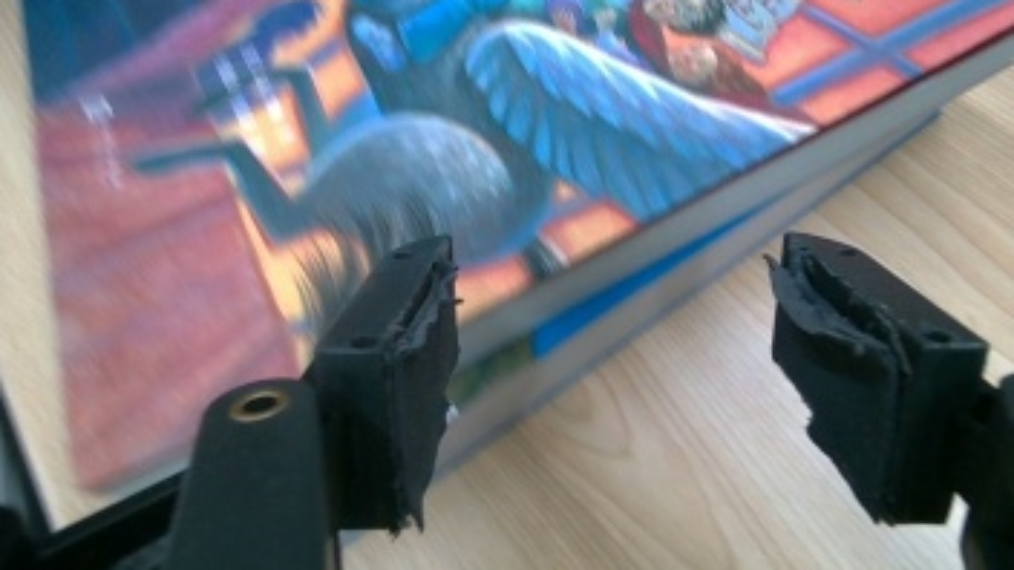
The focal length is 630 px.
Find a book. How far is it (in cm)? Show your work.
Position in the image: (574, 79)
Opposite edges: (46, 211), (931, 114)
Size in pixels = sqrt((931 - 46)^2 + (211 - 114)^2) = 890 px
True size: about 22.5 cm
Distance from the camera = focal length * true size / size in pixels = 630 * 22.5 / 890 = 15.9 cm
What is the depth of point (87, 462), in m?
0.101
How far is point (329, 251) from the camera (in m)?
0.129
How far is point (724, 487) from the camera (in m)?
0.154
